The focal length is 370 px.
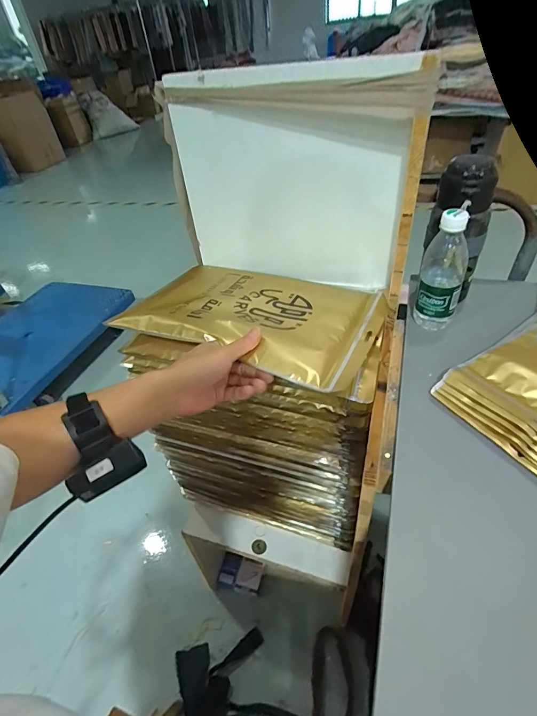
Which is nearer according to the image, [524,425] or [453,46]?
[524,425]

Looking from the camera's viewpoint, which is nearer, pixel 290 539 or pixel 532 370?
pixel 532 370

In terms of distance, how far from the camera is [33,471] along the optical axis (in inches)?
14.07

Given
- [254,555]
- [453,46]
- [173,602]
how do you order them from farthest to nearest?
[453,46], [173,602], [254,555]

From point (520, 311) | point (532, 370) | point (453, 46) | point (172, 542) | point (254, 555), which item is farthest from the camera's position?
point (453, 46)

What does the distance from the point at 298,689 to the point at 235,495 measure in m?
0.473

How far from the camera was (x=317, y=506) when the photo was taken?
65.4 cm

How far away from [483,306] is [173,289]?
19.62 inches

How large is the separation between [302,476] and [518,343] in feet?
1.209

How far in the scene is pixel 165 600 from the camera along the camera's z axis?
95.8 centimetres

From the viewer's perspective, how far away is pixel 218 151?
563mm

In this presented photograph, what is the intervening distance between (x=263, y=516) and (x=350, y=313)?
1.523ft

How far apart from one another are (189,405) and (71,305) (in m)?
1.633

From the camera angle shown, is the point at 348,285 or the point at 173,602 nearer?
the point at 348,285

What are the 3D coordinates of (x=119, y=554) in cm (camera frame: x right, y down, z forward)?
(-42.0, 55.2, 105.5)

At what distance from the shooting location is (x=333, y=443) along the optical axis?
0.531 metres

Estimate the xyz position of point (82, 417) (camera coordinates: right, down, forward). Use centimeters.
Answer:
(-18.6, 5.9, 37.4)

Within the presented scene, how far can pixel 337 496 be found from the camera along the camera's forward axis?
605 millimetres

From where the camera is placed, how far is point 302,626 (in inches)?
34.83

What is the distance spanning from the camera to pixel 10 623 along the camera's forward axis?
0.917 metres

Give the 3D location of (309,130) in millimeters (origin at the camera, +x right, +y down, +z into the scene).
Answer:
(53, -293, 482)

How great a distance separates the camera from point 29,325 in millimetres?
1666

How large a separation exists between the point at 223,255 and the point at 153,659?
927mm
